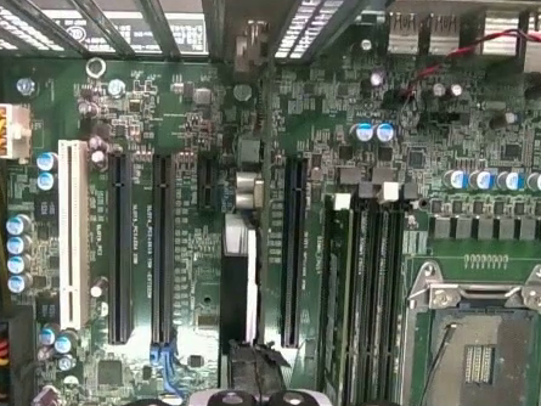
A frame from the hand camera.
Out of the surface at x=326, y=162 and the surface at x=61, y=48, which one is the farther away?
the surface at x=326, y=162
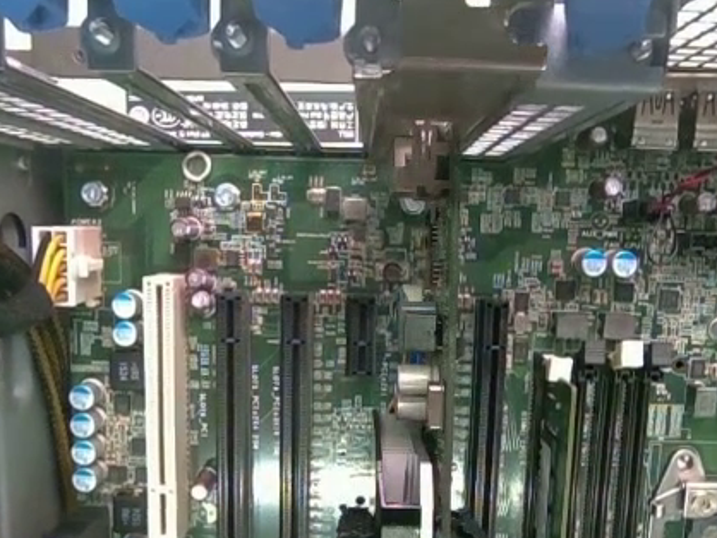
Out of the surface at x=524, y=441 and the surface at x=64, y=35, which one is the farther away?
the surface at x=524, y=441
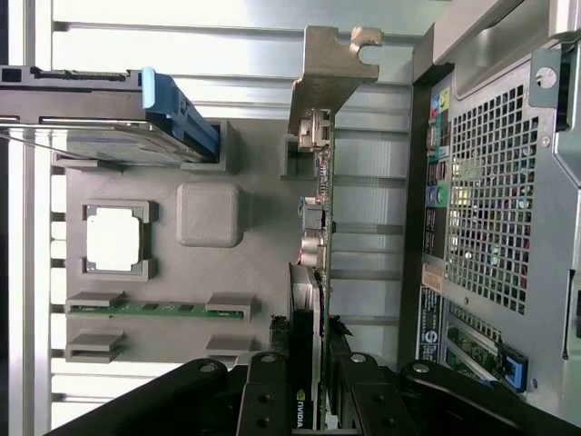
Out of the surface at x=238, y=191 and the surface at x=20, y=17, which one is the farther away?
the surface at x=20, y=17
